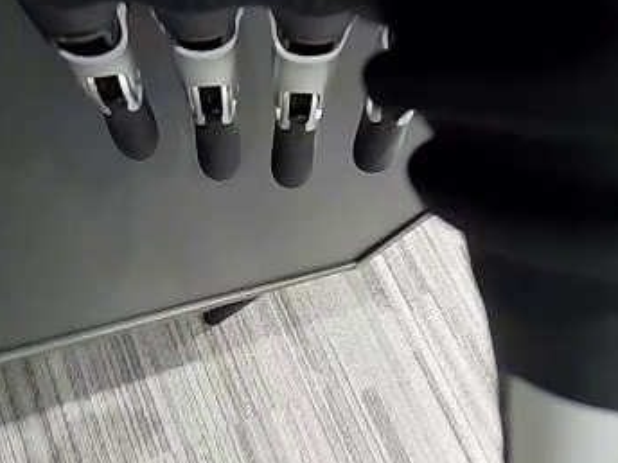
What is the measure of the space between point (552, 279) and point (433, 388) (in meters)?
0.831

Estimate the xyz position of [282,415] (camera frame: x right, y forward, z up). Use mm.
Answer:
(-34, 710, -236)

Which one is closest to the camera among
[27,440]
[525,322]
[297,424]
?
[525,322]

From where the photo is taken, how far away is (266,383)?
0.721 metres

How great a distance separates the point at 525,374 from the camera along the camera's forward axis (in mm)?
93

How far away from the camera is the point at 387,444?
0.771 meters

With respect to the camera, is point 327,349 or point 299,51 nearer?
point 299,51

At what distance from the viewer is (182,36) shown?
0.401ft

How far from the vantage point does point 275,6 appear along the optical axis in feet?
0.279

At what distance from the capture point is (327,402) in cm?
75.4

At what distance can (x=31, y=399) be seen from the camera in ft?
1.872

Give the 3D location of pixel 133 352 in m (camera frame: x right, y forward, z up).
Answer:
(-0.208, 0.651, -0.145)

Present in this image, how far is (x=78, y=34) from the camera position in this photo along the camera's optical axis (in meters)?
0.108

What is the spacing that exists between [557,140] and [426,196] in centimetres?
2.4

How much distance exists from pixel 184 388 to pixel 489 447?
1.595 feet

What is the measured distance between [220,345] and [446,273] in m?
0.462

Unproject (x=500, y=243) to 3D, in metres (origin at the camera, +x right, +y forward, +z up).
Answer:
(0.027, 0.081, -0.002)

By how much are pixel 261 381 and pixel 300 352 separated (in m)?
0.078

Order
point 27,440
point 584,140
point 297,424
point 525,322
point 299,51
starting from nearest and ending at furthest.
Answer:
point 584,140
point 525,322
point 299,51
point 27,440
point 297,424

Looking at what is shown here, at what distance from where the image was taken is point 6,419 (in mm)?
550

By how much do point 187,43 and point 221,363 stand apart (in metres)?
0.619

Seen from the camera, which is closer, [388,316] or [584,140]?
[584,140]
